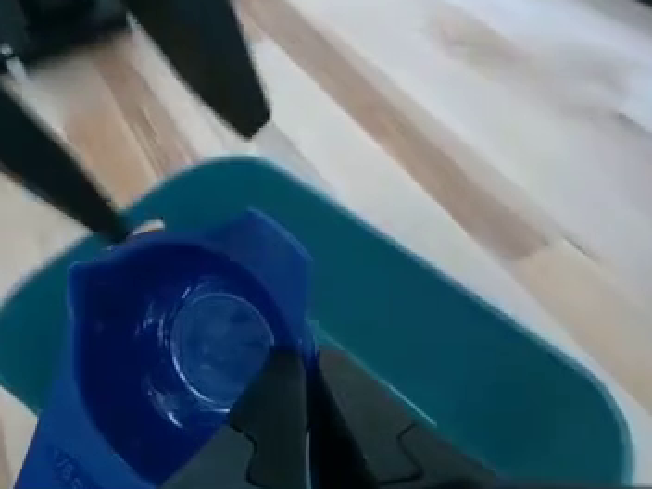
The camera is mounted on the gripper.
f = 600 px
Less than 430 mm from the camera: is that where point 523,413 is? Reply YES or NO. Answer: YES
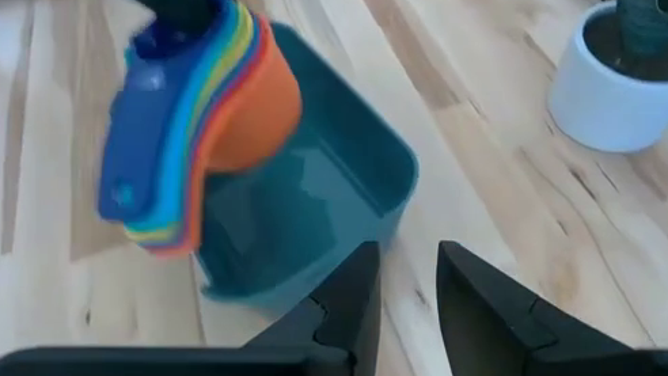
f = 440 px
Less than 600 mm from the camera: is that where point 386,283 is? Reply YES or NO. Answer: YES
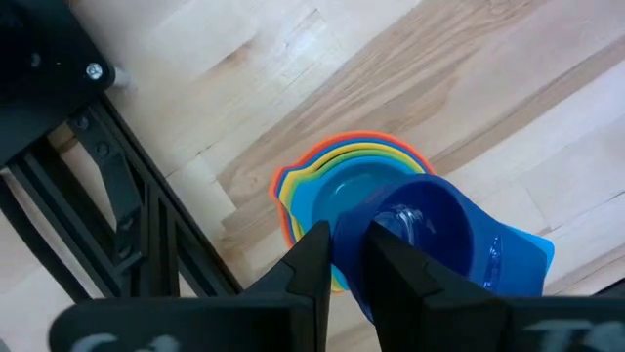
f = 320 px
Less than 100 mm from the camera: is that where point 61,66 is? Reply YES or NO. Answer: NO
